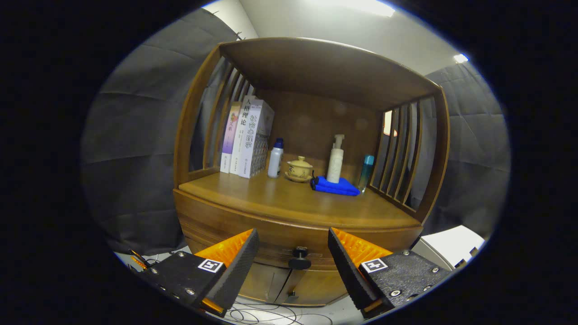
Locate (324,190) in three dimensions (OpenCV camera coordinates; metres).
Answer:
(0.086, 0.069, 0.392)

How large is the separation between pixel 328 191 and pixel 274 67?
0.428 metres

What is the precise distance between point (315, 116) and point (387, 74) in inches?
13.26

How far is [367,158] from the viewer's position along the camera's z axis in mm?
452

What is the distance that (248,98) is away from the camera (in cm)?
36.9

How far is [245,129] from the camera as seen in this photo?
37.4 cm

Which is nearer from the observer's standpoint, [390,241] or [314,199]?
[390,241]

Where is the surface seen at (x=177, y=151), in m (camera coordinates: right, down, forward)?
(-0.212, -0.036, 0.210)

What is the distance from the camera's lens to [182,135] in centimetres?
21.0

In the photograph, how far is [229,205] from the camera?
0.227m

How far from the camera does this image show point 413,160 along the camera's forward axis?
29.5cm

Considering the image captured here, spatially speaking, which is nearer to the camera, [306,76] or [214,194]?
[214,194]

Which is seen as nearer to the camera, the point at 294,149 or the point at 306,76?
the point at 306,76

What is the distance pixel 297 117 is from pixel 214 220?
0.480 m

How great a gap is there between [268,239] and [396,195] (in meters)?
0.372

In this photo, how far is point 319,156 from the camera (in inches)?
21.75

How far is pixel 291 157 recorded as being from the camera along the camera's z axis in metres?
0.558
